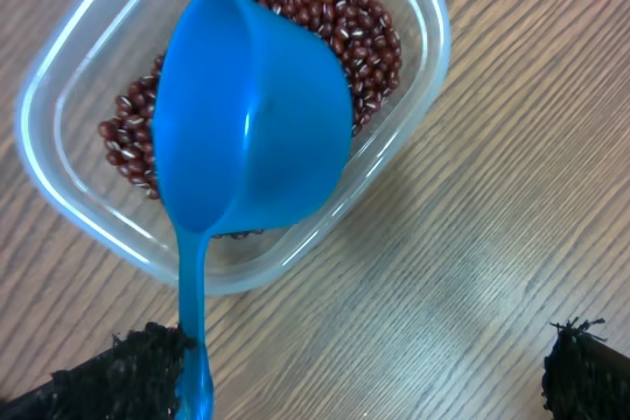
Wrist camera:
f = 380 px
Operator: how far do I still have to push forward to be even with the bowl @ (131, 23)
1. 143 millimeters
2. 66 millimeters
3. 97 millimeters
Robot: 1
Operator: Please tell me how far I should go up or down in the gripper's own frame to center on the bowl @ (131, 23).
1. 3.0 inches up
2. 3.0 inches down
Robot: 1
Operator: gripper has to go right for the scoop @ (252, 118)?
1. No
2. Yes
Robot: 1
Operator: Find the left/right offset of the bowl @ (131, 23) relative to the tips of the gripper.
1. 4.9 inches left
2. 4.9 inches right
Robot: 1
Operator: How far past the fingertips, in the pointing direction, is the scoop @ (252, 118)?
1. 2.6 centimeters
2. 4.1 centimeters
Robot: 2
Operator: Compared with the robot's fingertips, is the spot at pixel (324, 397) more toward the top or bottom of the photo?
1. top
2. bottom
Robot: 2
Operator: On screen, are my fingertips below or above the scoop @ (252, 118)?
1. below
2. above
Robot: 1
